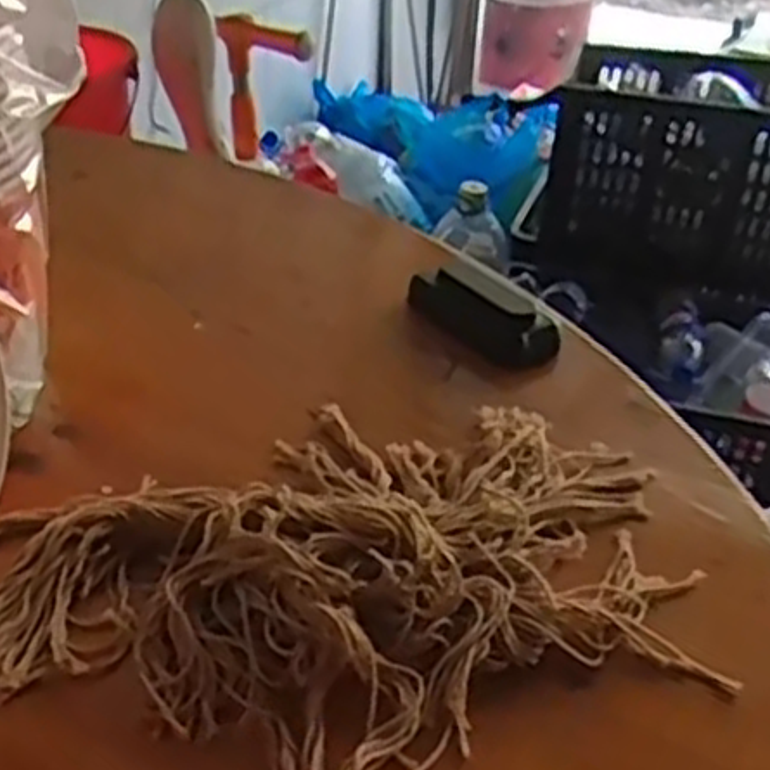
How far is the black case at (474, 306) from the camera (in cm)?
72.3
